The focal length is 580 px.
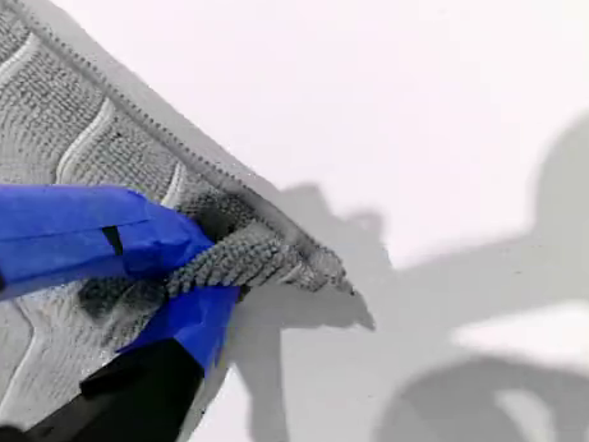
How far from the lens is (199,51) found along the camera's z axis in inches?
6.02

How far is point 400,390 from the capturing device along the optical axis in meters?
0.165

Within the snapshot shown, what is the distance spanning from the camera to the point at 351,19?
5.47 inches

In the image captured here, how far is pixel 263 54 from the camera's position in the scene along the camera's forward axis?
14.8 centimetres

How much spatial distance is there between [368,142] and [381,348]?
0.190 feet

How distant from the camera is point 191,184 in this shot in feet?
0.491

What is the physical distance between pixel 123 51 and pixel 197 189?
4.5cm

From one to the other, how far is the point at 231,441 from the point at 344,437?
0.125 ft

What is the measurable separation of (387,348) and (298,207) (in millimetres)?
46

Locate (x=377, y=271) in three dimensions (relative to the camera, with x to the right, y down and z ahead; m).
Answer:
(0.022, 0.014, 0.157)

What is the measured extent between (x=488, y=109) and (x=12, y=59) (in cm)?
12.3

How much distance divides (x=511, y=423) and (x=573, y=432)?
0.015 m

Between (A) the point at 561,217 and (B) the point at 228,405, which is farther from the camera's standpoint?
(B) the point at 228,405

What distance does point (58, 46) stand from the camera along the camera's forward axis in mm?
151

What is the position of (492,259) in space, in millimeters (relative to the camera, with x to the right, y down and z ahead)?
(50, 10, 146)

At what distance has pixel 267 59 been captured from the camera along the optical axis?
0.486ft

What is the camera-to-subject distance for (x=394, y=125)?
144mm

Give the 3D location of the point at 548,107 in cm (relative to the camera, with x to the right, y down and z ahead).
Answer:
(5.8, -2.6, 13.2)

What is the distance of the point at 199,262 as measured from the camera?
129mm
